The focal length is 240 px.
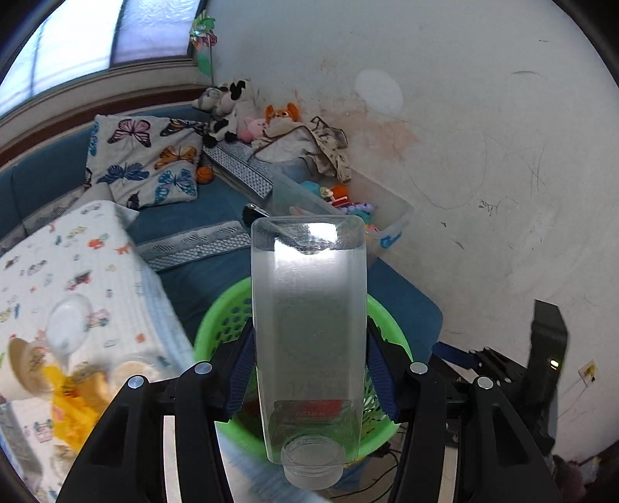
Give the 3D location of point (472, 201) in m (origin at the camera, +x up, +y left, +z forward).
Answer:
(0.195, -0.515, 0.600)

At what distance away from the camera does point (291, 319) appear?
4.17 inches

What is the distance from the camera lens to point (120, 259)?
278mm

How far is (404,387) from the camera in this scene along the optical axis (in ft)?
0.231

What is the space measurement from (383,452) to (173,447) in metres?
0.415

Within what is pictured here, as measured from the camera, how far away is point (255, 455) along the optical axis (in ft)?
0.544

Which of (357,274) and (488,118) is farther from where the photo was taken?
(488,118)

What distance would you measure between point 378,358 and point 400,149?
0.792 meters

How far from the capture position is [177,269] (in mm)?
651

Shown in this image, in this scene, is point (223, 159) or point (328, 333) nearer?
point (328, 333)

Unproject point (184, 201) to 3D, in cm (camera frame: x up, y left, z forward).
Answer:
(26.2, 52.6, 89.1)

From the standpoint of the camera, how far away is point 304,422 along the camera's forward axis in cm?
10.1

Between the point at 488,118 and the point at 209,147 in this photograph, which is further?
the point at 209,147

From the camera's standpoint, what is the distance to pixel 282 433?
3.95 inches

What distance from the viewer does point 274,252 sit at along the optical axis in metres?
0.112

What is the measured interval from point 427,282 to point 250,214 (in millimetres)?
699

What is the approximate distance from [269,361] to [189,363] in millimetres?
171
